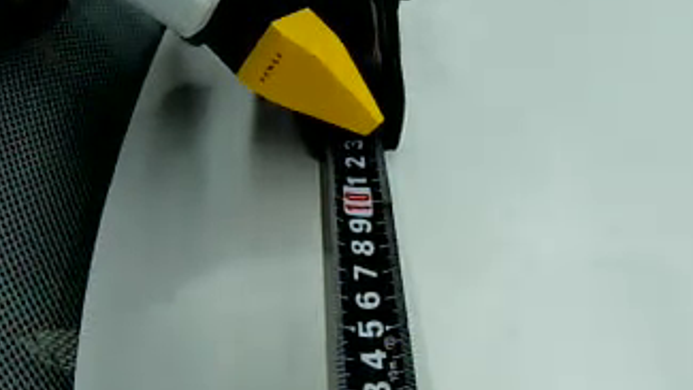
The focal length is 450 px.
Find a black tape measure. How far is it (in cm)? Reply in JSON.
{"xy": [367, 310], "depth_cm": 13.2}
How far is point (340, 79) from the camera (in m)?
0.145
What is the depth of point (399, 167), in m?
0.184
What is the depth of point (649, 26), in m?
0.238
